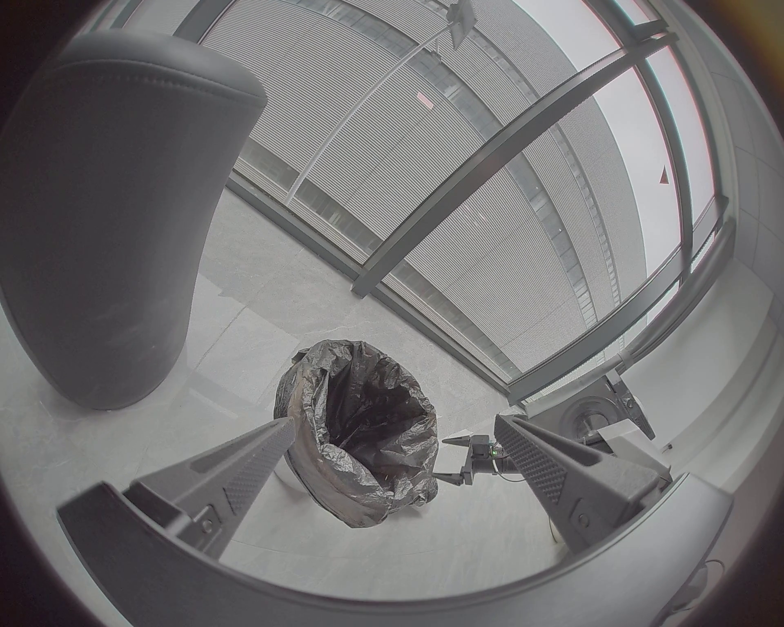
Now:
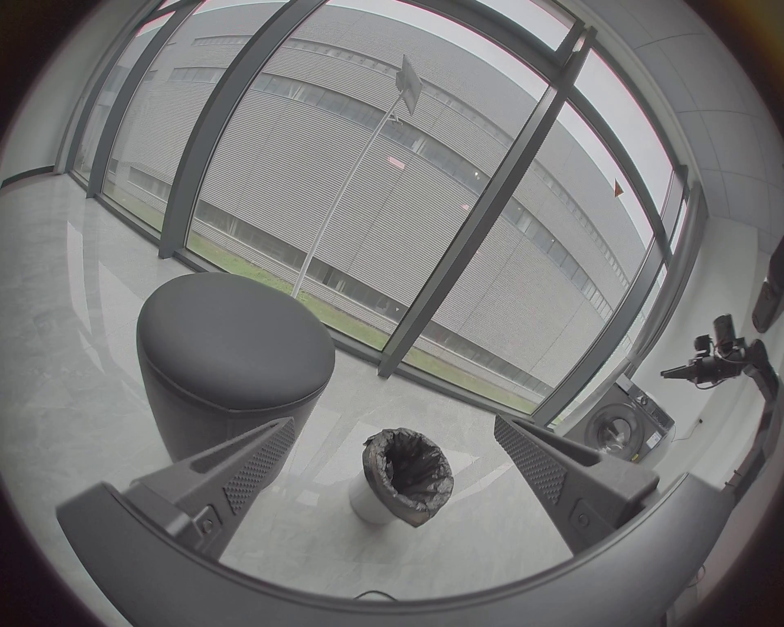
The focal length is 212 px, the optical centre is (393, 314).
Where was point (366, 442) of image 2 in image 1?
[296, 357]
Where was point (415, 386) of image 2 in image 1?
[394, 316]
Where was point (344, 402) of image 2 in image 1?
[297, 308]
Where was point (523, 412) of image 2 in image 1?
[501, 380]
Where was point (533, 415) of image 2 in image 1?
[510, 385]
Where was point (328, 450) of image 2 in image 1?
[254, 366]
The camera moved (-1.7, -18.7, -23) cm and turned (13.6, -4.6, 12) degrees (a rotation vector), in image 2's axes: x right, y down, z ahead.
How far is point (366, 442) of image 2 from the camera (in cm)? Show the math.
Same point in image 1: (296, 357)
Lens distortion: too large to triangulate
Estimated depth ≈ 50.6 cm
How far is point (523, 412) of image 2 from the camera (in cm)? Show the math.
Same point in image 1: (501, 380)
Lens distortion: too large to triangulate
Estimated depth ≈ 151.8 cm
